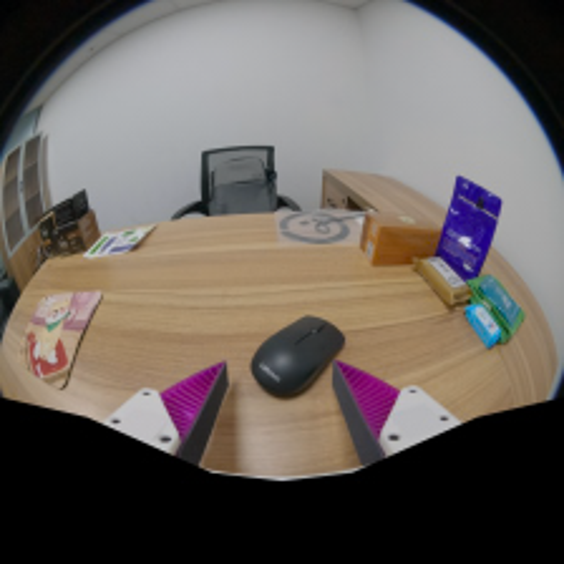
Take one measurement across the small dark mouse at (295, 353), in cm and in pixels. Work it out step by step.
Physical span ≈ 5.4 cm
Endpoints: (278, 335), (317, 375)
Apparent span = √((317 − 278)² + (375 − 335)²) = 56 px
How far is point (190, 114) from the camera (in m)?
1.131
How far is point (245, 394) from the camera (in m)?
0.191
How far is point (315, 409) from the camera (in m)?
0.179
